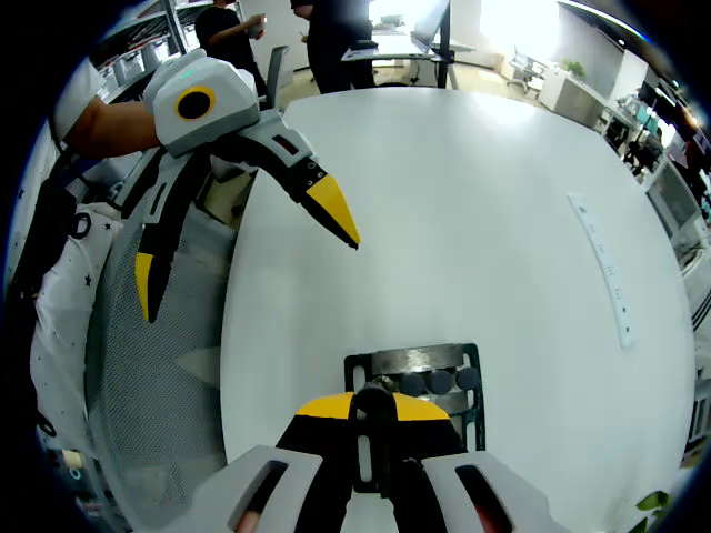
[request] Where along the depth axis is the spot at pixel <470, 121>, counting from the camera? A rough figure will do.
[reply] 41 cm
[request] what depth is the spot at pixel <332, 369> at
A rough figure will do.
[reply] 23 cm
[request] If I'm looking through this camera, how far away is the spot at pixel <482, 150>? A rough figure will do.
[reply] 36 cm
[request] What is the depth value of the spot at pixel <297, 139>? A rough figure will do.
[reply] 14 cm
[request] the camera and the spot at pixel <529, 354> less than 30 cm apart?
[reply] yep
